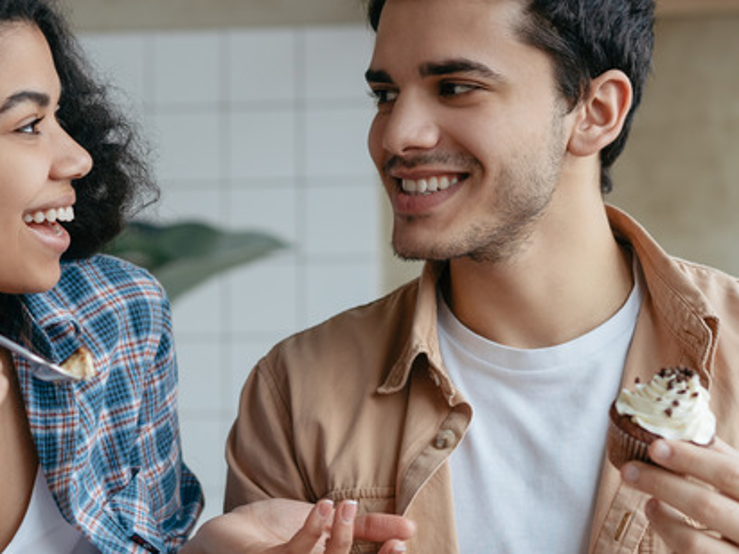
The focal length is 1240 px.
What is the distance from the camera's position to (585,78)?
65.3 inches

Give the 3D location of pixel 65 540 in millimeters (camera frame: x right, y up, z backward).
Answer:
(-384, -334, -1538)

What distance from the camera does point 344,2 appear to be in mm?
3229

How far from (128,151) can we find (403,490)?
654 mm

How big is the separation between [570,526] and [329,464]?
0.99ft

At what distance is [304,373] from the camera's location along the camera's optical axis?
5.39ft

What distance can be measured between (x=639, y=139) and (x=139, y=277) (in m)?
1.77

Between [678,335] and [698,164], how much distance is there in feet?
5.60

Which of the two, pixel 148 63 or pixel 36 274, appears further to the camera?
pixel 148 63

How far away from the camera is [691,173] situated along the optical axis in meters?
3.19

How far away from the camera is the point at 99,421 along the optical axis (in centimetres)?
161

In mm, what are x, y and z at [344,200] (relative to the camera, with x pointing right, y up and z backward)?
(-67, 200, -3254)

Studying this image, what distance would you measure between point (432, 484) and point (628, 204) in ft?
5.94

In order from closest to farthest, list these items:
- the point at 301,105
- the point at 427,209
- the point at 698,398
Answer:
1. the point at 698,398
2. the point at 427,209
3. the point at 301,105

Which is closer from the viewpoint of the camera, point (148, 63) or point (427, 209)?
point (427, 209)

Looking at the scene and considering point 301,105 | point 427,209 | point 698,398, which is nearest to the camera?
point 698,398

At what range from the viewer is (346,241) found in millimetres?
3264

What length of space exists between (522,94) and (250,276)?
1783 mm

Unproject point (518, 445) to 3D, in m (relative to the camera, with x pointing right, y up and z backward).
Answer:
(0.18, -0.21, -1.57)

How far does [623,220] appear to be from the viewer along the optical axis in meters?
1.71

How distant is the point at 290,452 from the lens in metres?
1.62

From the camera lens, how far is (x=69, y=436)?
4.99ft

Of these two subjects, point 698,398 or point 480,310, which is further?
point 480,310
